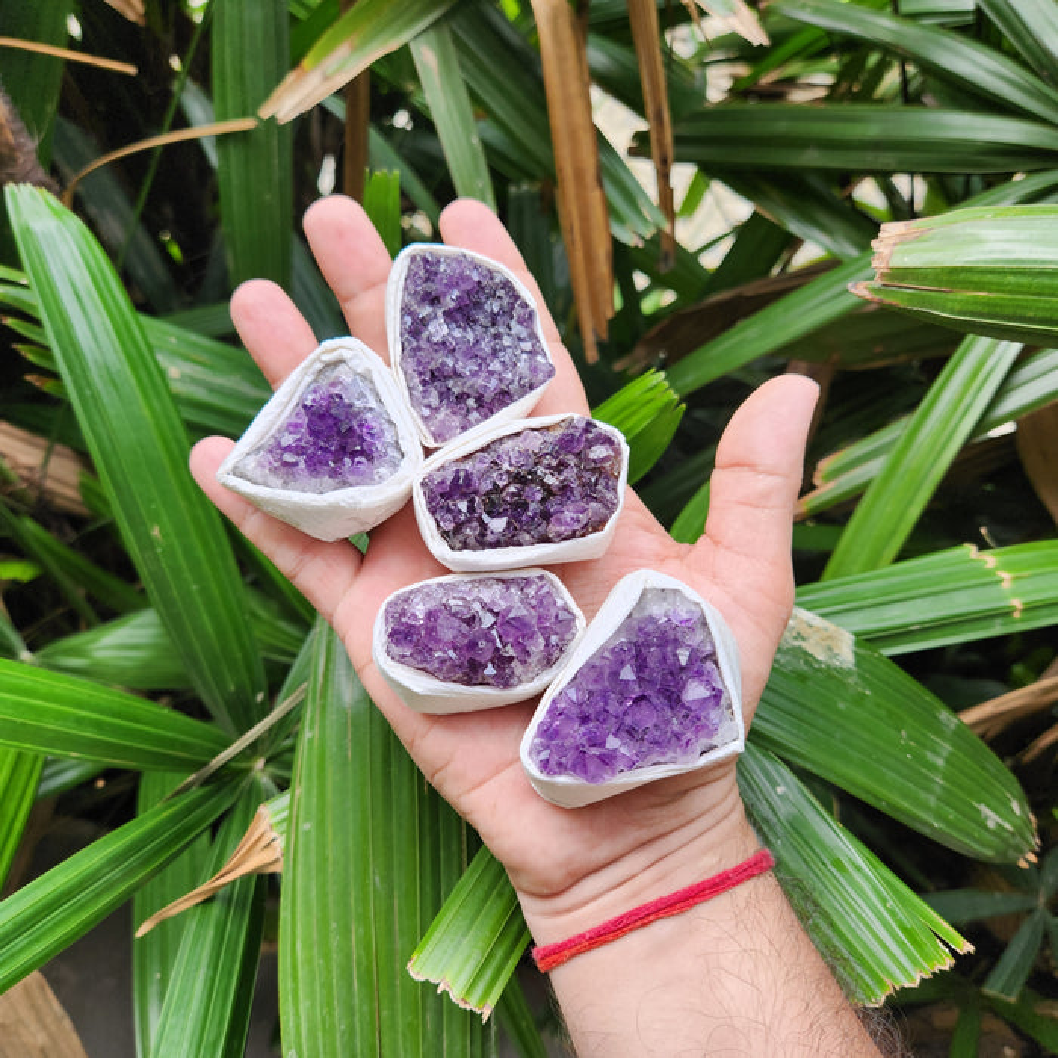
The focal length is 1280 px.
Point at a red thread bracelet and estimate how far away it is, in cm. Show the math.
Position in the image: (653, 912)
Edge pixels: (535, 960), (774, 860)
Size in the image = sqrt((774 - 535)^2 + (960 - 860)^2) = 259 px
Physical size ≈ 6.7 cm
Depth = focal length * physical size / size in the image = 1280 * 6.7 / 259 = 33.1 cm
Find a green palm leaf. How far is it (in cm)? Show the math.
Position in the image: (361, 884)
Edge pixels: (325, 627), (377, 1051)
Size in the image = sqrt((377 - 325)^2 + (1051 - 627)^2) = 427 px
Physical size ≈ 11.0 cm
Depth = focal length * physical size / size in the image = 1280 * 11.0 / 427 = 33.0 cm
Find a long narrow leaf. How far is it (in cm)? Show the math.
Position in the image: (142, 455)
Edge pixels: (24, 188), (247, 723)
Size in the image = sqrt((247 - 24)^2 + (723 - 188)^2) = 580 px
Physical size ≈ 16.5 cm
Depth = focal length * physical size / size in the image = 1280 * 16.5 / 580 = 36.4 cm
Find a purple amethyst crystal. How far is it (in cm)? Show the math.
Position in the image: (638, 697)
Edge pixels: (543, 774), (709, 632)
Size in the image = sqrt((709 - 543)^2 + (774 - 632)^2) = 218 px
Physical size ≈ 5.8 cm
Depth = focal length * physical size / size in the image = 1280 * 5.8 / 218 = 34.1 cm
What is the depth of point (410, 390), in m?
0.374
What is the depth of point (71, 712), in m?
0.333
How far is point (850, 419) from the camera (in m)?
0.484
